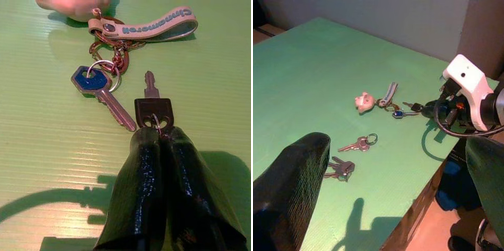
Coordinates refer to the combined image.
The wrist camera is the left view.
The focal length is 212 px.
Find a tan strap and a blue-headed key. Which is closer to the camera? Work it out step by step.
Tan strap: at (148, 28), depth ≈ 14.2 cm
Blue-headed key: at (93, 81), depth ≈ 12.2 cm
Depths: 12.2 < 14.2
Answer: blue-headed key
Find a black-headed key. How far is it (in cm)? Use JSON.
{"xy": [152, 111], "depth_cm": 11.5}
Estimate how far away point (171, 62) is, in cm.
13.9
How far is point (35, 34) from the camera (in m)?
0.143
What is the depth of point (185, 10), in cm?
13.8
